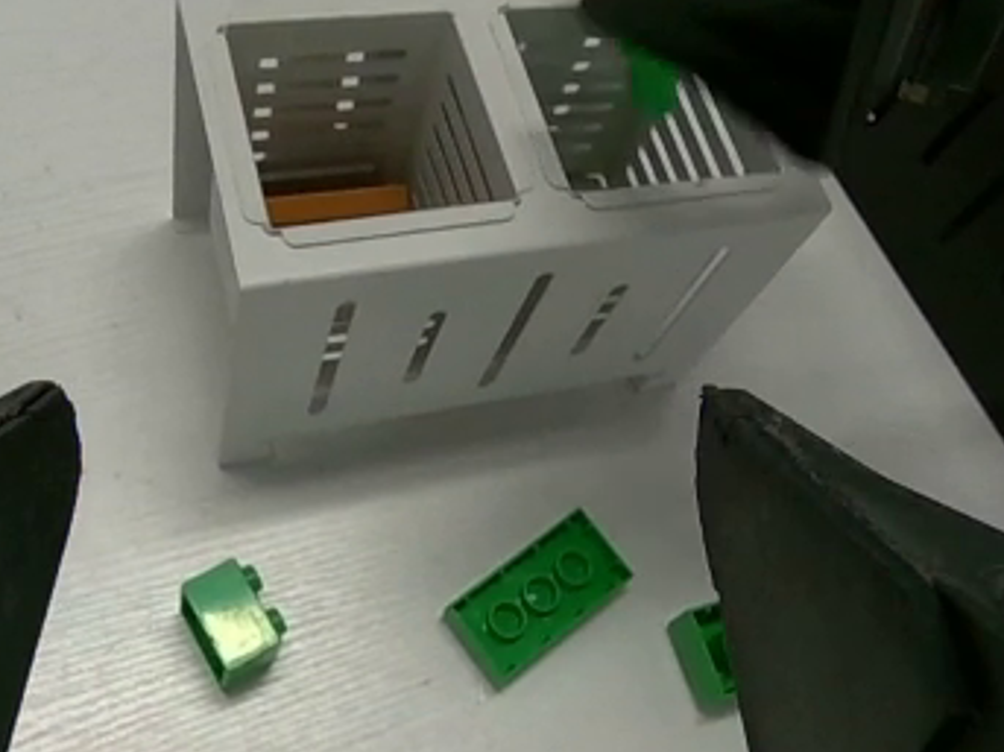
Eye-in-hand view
Operator: Which sits further from the lens, the low white slotted box at (578, 244) or the small green brick at (695, 636)?
Robot: The small green brick.
Operator: Teleop here, how wide is the small green block at (540, 595) so I can set the jaws?
Robot: 31 millimetres.
